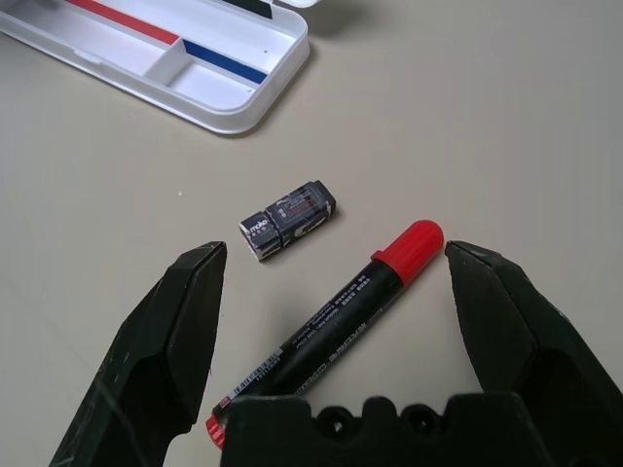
Give me the direct distance from the spot at pixel (615, 288) to the spot at pixel (472, 167). (Unit: mm) A rough figure will do.
roughly 80 millimetres

Seen from the camera, which is farther off, the spot at pixel (615, 288) or the spot at pixel (42, 94)?
the spot at pixel (42, 94)

Give me the range from the camera to the spot at pixel (530, 140). (Unit: mm) A rough figure will do.
roughly 196 millimetres

Which of the two, the spot at pixel (295, 62) or the spot at pixel (472, 167), is further from the camera?
the spot at pixel (295, 62)

Please report the distance between the lens and the spot at pixel (277, 136). (Unit: mm) A rough figure will do.
roughly 204 millimetres

Distance of the spot at pixel (581, 166) from the lens? (Unit: mm) A rough figure will do.
roughly 189 millimetres

Between the spot at pixel (42, 94) and the spot at pixel (295, 62), how far is it? (Unit: mm) A rough figure will do.
roughly 144 millimetres

